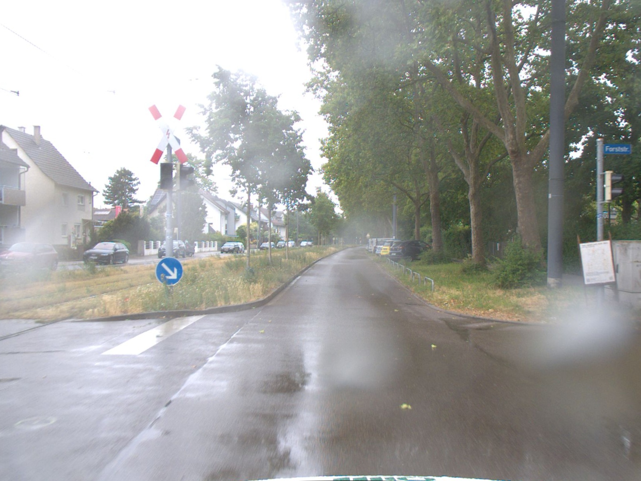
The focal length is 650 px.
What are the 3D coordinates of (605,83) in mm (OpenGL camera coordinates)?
(8237, 4314, -18334)

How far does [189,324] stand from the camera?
14.1 m

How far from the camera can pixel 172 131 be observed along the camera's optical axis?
560 inches

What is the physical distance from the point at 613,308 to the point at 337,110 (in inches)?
750

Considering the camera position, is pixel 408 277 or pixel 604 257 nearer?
pixel 604 257

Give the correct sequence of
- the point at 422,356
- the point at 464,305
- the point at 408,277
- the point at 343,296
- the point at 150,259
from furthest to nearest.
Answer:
the point at 408,277, the point at 343,296, the point at 464,305, the point at 150,259, the point at 422,356

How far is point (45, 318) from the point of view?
1318 centimetres

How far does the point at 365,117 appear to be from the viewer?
3178cm

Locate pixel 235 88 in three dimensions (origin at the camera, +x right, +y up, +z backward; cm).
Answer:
(-257, 437, -1969)

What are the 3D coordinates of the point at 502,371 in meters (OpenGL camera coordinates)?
(2.24, -1.54, -7.87)

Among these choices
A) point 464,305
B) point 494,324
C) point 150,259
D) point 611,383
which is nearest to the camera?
point 611,383

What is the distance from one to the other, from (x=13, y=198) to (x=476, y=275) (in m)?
36.9

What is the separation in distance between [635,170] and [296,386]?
42.7ft

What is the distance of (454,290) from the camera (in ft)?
65.4

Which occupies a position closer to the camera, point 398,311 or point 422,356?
point 422,356

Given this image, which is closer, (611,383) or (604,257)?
(611,383)

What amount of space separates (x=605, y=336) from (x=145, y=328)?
9.20m

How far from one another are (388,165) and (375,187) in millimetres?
17930

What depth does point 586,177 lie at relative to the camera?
21616 millimetres

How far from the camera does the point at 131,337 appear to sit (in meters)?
13.9

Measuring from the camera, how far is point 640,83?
58.1ft

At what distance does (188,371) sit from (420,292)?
357 inches

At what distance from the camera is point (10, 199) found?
4808 centimetres
